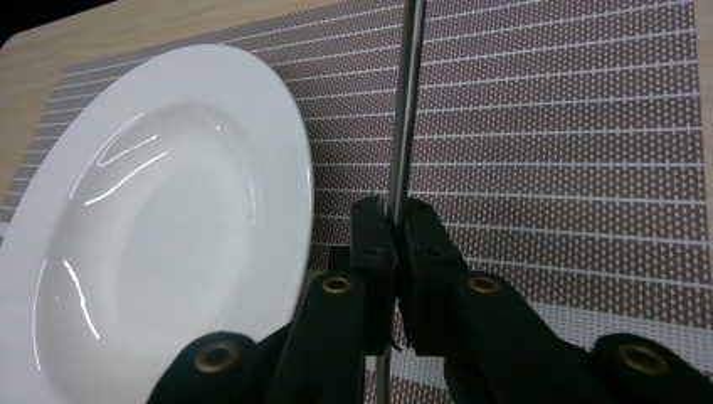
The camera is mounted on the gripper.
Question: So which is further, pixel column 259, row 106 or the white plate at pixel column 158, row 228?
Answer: Looks like the white plate at pixel column 158, row 228.

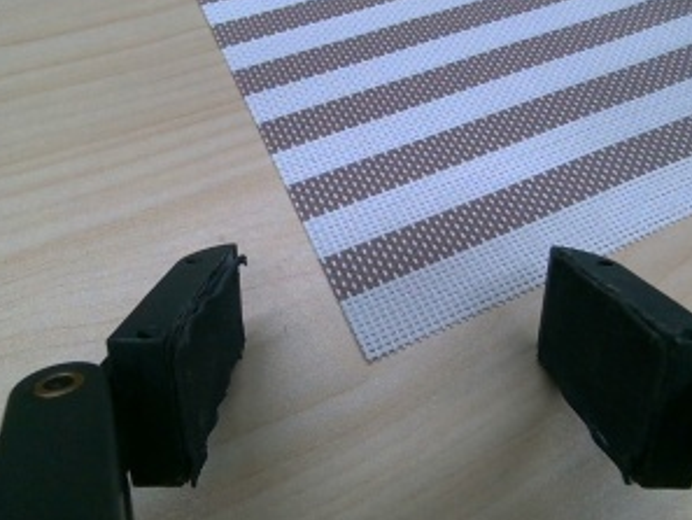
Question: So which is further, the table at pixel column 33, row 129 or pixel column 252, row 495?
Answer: Looks like the table at pixel column 33, row 129.

